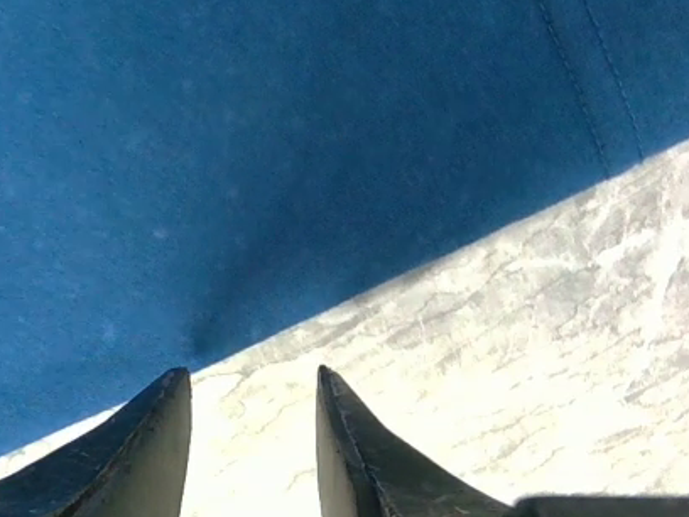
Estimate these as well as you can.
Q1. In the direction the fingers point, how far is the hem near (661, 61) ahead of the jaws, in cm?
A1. 3.3 cm.

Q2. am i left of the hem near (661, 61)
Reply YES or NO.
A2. YES.

